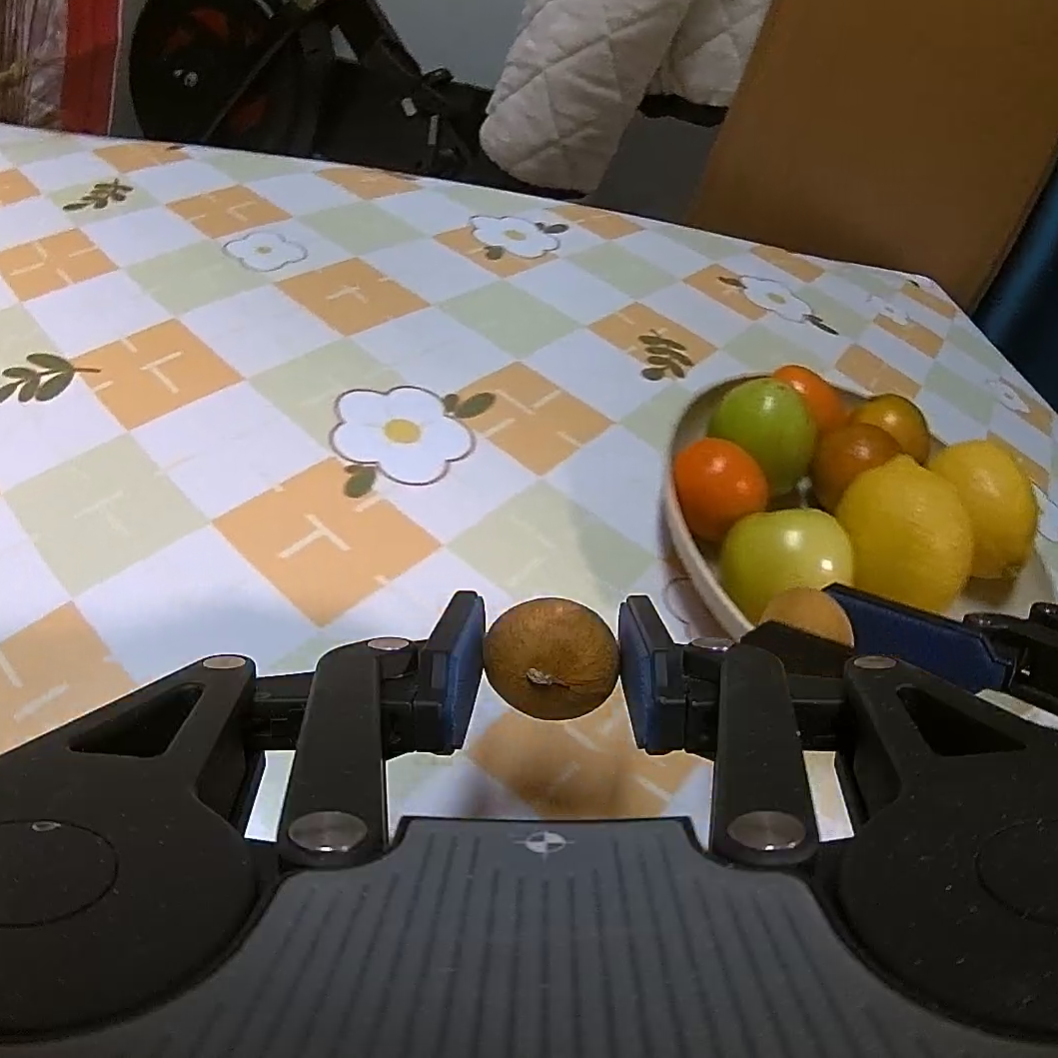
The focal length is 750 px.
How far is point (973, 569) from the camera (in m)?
0.28
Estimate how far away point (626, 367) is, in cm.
36.1
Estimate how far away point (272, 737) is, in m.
0.09
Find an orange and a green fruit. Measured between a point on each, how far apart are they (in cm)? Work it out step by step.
Orange: pixel (716, 478), depth: about 25.5 cm
Green fruit: pixel (761, 415), depth: about 28.1 cm
Offset in the image plane: about 3.3 cm
Depth offset = 28.1 - 25.5 = 2.6 cm
Total distance = sqrt(offset in the image plane^2 + depth offset^2) = sqrt(3.3^2 + 2.6^2) = 4.2 cm
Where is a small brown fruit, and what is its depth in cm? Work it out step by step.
Pixel: (550, 654)
Opposite edges: (551, 597), (551, 719)
Size in pixels = 719 - 597 = 122 px
Actual size: about 2.4 cm
Depth = focal length * actual size / size in pixels = 750 * 2.4 / 122 = 14.8 cm
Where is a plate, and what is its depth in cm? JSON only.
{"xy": [1033, 586], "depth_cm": 28.2}
